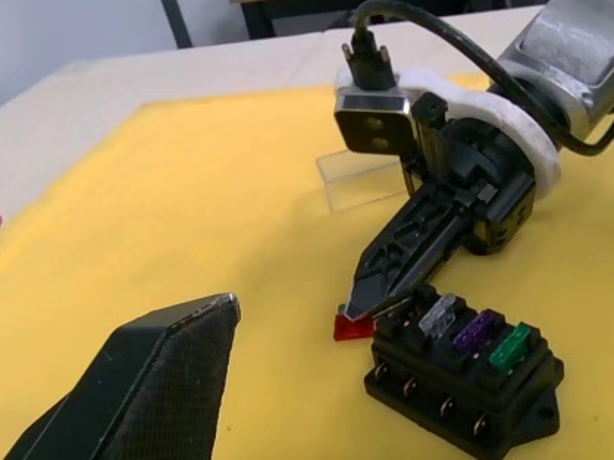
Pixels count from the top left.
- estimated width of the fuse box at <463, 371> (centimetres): 4.7
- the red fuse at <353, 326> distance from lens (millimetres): 249
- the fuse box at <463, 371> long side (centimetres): 7.1
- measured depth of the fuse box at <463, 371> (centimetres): 19.2
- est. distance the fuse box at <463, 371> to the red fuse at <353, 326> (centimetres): 7.0
